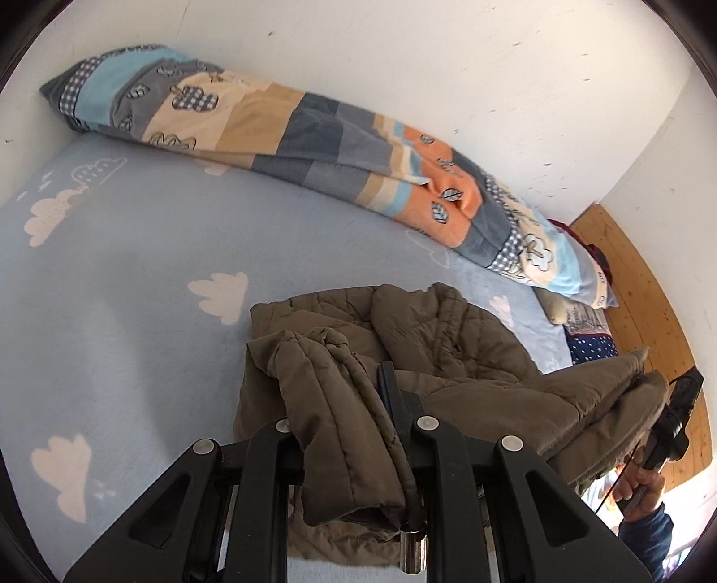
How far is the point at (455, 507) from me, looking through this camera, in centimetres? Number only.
4.5
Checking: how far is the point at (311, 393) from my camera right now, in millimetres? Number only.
82
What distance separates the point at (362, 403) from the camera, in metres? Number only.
0.086
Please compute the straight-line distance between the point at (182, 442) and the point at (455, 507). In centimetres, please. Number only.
25.8
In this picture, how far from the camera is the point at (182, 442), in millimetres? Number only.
196
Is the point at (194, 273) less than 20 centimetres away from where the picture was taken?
nope
